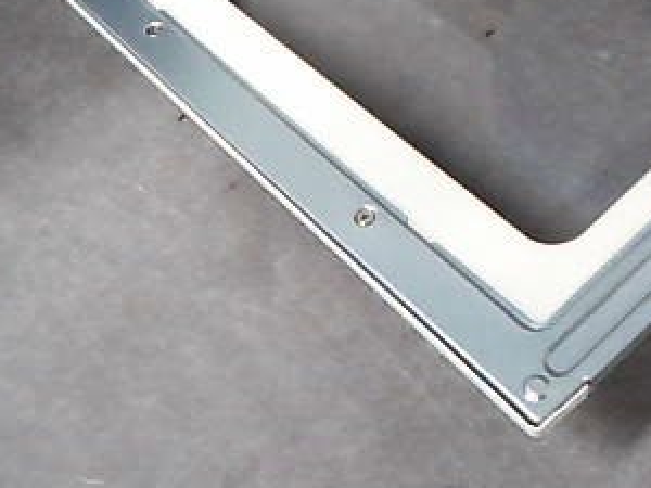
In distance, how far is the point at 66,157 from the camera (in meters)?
0.401

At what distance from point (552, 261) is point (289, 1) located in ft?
0.599

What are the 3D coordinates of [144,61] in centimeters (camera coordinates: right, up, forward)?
(-6.5, 6.5, 35.2)

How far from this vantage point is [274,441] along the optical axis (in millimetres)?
316

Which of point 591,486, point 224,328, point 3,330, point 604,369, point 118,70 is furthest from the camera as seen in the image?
point 118,70

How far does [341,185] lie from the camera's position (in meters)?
0.304

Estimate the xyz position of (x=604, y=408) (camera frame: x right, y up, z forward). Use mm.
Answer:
(83, -49, 290)

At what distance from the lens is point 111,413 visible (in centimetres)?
33.9

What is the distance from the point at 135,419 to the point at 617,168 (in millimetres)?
183

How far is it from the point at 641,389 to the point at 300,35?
19.3cm

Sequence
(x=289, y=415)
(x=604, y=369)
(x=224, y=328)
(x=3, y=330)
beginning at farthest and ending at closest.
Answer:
(x=3, y=330) > (x=224, y=328) > (x=289, y=415) > (x=604, y=369)

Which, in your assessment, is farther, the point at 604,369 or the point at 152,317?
the point at 152,317

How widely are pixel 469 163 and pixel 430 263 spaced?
7.1 cm

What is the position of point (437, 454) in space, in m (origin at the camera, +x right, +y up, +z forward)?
(0.034, -0.065, 0.299)

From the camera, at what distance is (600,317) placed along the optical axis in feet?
0.857

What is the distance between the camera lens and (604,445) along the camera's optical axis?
28.5cm

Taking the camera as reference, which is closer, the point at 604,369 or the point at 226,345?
the point at 604,369

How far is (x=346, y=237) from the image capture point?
29.4 cm

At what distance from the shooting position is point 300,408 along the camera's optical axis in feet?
1.046

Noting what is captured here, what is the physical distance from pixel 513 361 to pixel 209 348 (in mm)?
120

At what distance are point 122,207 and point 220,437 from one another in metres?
0.107

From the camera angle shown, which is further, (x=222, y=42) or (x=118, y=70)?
(x=118, y=70)

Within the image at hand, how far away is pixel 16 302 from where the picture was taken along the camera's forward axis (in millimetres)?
374
